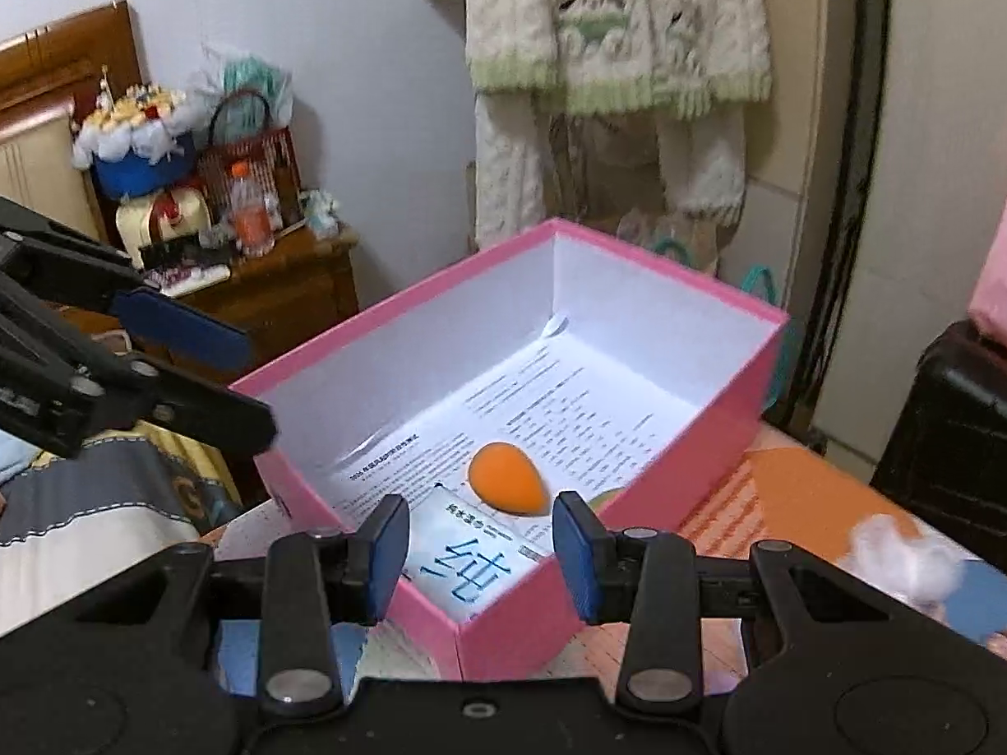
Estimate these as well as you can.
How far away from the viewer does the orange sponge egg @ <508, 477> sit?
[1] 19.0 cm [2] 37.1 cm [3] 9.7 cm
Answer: 2
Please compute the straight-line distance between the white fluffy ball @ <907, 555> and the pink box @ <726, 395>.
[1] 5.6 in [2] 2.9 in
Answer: 1
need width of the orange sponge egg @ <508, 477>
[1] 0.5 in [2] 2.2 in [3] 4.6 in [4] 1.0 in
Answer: 2
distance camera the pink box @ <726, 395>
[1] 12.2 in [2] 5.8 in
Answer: 1
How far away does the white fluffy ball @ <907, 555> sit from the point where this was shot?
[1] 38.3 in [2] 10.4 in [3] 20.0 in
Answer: 2
